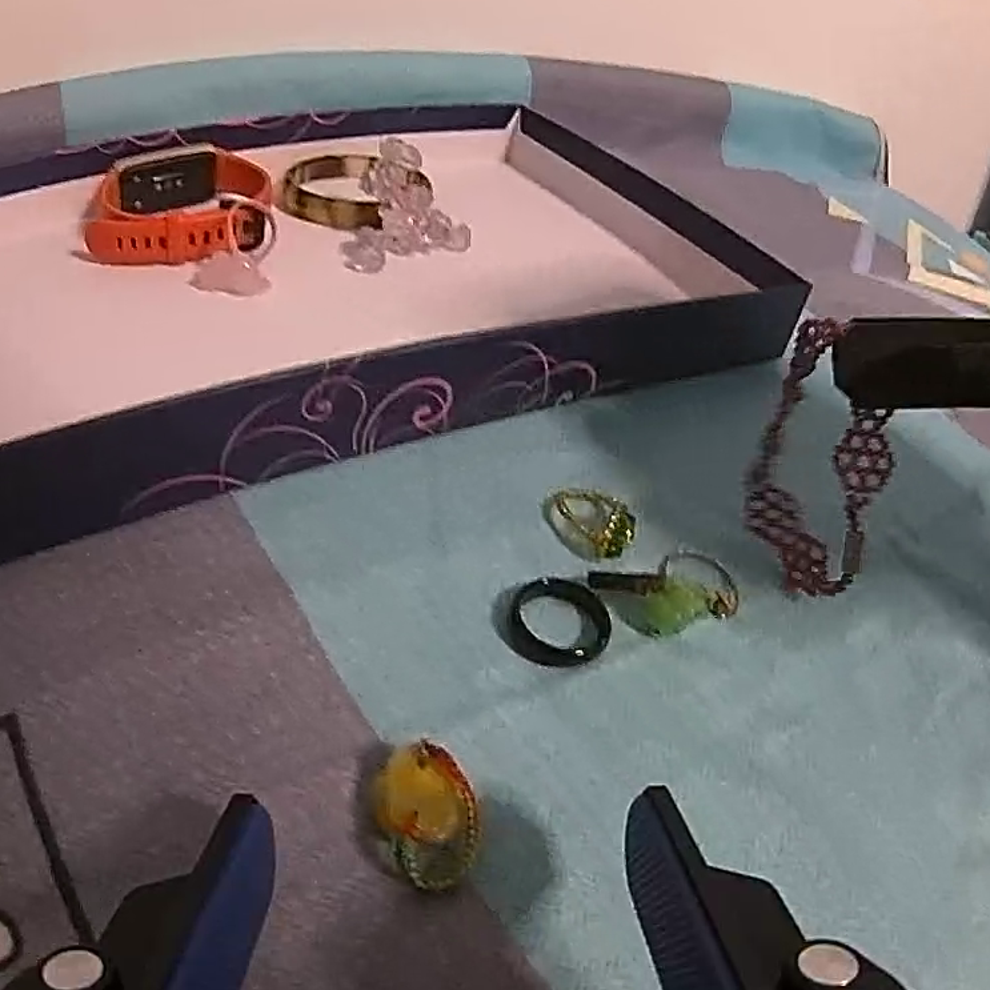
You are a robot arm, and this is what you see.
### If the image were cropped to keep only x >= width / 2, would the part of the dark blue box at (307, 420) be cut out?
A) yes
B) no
A) yes

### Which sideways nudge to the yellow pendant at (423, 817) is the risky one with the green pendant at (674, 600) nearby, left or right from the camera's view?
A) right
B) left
A) right

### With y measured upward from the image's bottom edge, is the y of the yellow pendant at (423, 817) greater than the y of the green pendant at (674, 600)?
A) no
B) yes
A) no

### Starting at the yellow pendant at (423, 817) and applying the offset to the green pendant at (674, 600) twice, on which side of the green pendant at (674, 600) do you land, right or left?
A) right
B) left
A) right

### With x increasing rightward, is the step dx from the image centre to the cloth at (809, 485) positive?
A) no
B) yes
B) yes

